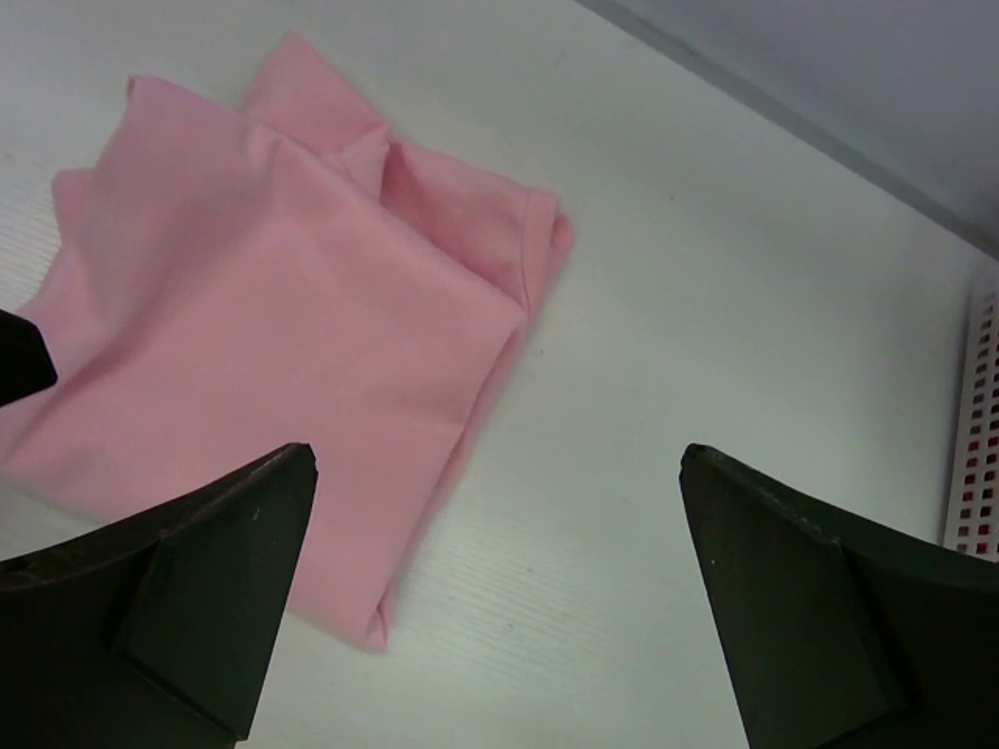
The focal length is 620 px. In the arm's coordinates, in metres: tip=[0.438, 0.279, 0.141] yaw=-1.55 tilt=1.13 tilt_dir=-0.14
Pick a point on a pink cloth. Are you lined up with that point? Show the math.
Pink cloth: at (275, 273)
Where the gripper would land, going straight down: (415, 485)
Error right in the image ≈ -0.058 m
Error up in the image ≈ 0.077 m
Image right, in the arm's axes = (cos(yaw), sin(yaw)) = (cos(-1.55), sin(-1.55)) = (0.021, -1.000)
Image up, in the arm's axes = (-sin(yaw), cos(yaw)) = (1.000, 0.021)
Move = error right × image right + error up × image up = -0.058 × (0.021, -1.000) + 0.077 × (1.000, 0.021) = (0.076, 0.060) m
Target = tip + move = (0.438, 0.279) + (0.076, 0.060) = (0.514, 0.339) m
Length of the move = √(0.076² + 0.060²) = 0.097 m
Lined up (within 0.02 m)? 0.097 ≥ 0.02, so no
